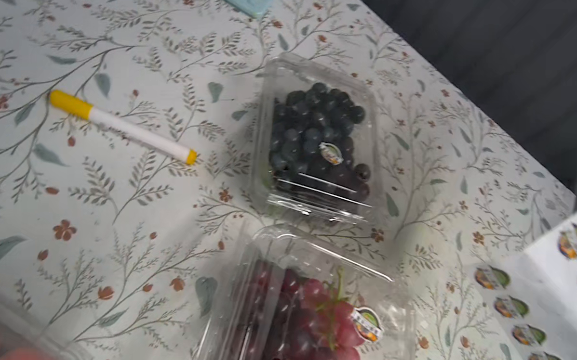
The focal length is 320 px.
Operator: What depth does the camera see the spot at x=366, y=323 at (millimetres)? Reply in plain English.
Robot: In camera coordinates, the spot at x=366, y=323 has a depth of 217 mm.
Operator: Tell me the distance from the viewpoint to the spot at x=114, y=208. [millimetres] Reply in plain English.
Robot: From the lens, the spot at x=114, y=208 is about 278 mm away.
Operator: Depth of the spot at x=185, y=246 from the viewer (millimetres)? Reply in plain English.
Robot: Along the camera's viewing axis, the spot at x=185, y=246 is 286 mm out.
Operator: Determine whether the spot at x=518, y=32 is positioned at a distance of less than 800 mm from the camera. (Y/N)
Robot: Y
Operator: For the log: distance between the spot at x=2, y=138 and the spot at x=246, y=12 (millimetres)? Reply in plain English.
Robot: As the crow flies, the spot at x=2, y=138 to the spot at x=246, y=12 is 339 mm.
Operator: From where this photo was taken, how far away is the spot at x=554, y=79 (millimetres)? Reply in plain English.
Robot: As far as I can tell, the spot at x=554, y=79 is 592 mm from the camera.
